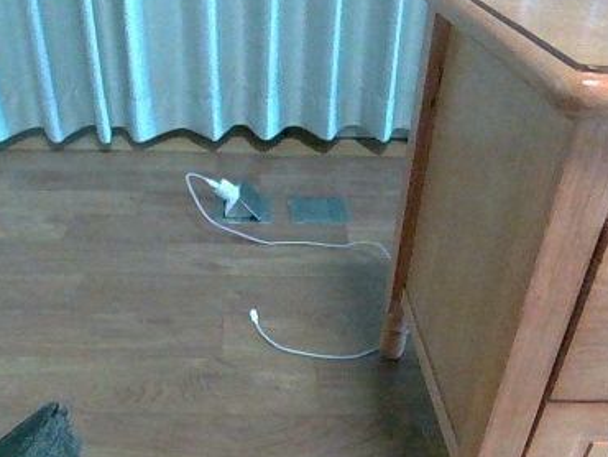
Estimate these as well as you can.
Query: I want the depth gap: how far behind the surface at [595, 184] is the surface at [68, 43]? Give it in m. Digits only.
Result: 1.10
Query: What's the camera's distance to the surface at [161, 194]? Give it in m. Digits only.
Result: 1.42
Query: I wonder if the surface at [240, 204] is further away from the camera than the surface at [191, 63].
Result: no
